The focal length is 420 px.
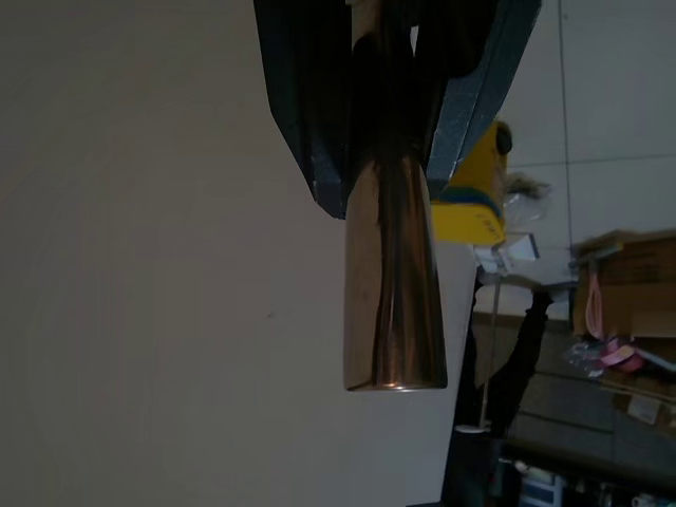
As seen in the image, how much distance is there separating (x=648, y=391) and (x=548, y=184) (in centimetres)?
70.0

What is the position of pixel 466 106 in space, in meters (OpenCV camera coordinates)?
(0.020, -0.025, 0.066)

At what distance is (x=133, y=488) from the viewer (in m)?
0.418

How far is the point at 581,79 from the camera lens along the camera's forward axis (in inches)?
32.46

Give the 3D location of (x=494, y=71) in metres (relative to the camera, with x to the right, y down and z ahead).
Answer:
(0.024, -0.029, 0.063)

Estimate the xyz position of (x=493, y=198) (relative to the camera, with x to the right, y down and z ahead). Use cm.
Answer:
(32.7, -13.5, 88.4)

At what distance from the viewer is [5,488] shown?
0.327 meters

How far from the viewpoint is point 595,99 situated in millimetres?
849

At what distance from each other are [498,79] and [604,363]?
1.482 metres

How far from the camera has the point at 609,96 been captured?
837 mm

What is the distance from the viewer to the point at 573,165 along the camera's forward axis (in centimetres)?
102.0

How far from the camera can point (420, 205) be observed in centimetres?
7.1

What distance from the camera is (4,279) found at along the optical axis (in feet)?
1.066

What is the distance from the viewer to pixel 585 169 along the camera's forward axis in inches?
40.10

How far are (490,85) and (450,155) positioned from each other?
0.043 ft
